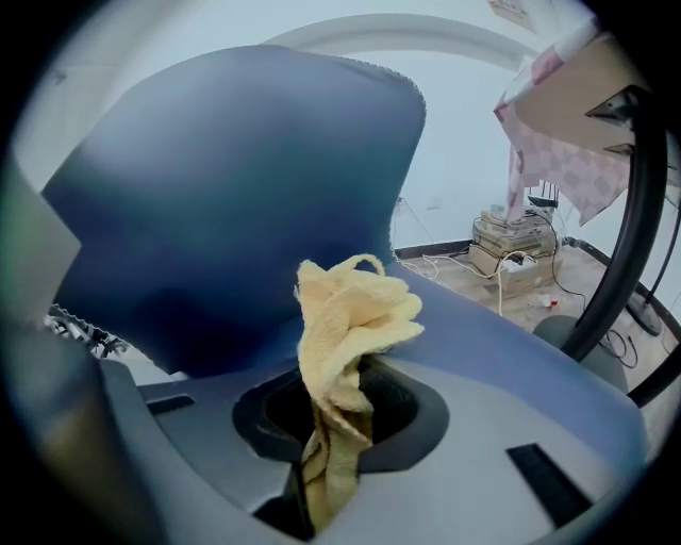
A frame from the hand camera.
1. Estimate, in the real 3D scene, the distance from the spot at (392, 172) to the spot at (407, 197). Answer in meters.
0.840
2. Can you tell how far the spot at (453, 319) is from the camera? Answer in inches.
5.4
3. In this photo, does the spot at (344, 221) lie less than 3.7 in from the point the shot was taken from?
No
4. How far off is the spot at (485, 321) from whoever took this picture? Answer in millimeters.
124
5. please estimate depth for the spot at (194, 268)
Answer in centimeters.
11.4
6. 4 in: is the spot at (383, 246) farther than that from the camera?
Yes
